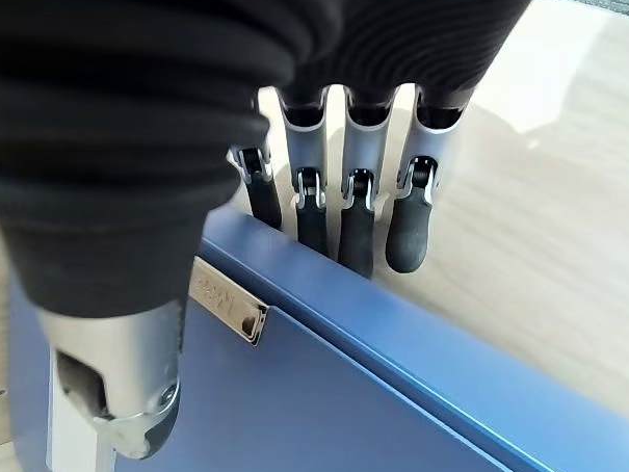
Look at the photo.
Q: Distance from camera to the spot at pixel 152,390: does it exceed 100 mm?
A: No
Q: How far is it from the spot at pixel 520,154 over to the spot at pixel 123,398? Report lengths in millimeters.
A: About 180 mm
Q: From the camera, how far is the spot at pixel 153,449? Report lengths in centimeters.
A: About 8.3 cm
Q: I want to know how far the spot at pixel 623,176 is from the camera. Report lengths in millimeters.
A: About 143 mm
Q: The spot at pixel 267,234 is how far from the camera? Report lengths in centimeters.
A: About 13.3 cm
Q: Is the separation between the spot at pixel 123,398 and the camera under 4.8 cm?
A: No
